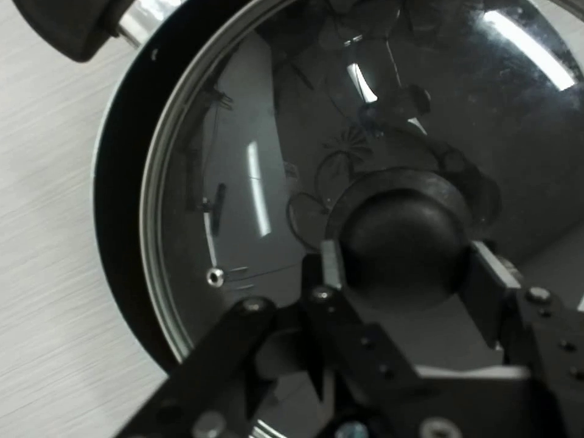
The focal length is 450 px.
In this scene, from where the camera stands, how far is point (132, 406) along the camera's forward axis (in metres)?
0.348

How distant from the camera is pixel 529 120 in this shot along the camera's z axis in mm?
193

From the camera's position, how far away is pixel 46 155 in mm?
311

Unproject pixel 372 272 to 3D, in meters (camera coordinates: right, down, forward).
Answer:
(0.029, 0.019, 0.158)

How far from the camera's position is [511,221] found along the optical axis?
0.653 ft

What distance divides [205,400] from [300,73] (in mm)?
151

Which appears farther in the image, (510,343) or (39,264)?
(39,264)

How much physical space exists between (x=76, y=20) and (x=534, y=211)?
0.218 metres

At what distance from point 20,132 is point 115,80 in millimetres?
73

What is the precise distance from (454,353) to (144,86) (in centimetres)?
18.7

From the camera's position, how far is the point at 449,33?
0.187m

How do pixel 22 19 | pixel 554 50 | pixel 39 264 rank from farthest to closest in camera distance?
pixel 39 264 > pixel 22 19 > pixel 554 50

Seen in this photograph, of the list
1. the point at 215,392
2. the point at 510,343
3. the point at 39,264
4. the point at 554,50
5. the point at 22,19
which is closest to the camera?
the point at 215,392

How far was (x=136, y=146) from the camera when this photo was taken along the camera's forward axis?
20.5 cm

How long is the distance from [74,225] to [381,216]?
0.804ft

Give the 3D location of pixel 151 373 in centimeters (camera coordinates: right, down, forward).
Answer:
(-10.5, 11.6, 34.3)

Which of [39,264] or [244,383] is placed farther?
[39,264]

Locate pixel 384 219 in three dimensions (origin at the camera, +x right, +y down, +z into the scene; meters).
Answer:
(0.033, 0.000, 0.156)

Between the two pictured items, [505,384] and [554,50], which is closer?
[505,384]

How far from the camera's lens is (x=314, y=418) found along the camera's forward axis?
222 millimetres

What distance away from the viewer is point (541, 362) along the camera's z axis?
90 millimetres

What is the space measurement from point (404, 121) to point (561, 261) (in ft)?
0.330

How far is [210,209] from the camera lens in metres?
0.216
